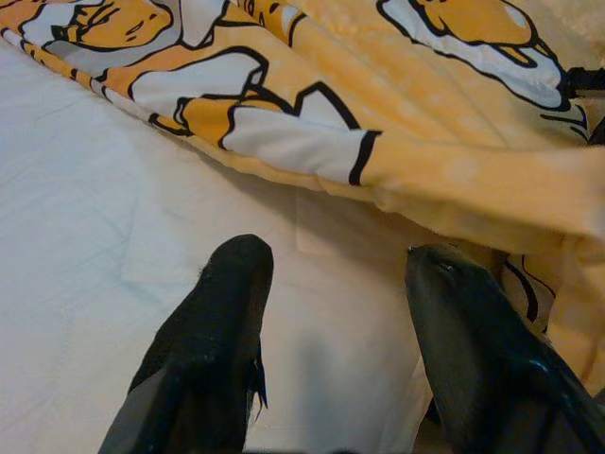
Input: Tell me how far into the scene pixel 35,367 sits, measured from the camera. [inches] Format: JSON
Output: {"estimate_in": 9}
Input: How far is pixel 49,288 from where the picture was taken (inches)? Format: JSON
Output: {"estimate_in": 11}
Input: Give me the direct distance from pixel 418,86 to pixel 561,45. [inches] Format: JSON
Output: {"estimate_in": 8}
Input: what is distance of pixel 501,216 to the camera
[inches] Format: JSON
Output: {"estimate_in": 6}
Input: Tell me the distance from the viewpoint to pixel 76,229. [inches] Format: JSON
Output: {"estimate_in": 12}
